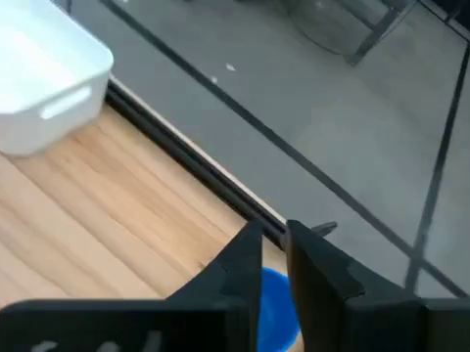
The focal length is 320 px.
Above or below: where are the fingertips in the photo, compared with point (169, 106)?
Below.

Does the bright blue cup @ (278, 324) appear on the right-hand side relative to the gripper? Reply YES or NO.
YES.

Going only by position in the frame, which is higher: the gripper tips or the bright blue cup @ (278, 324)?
The gripper tips.

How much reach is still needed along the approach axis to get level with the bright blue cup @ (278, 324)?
Roughly 0.149 metres.

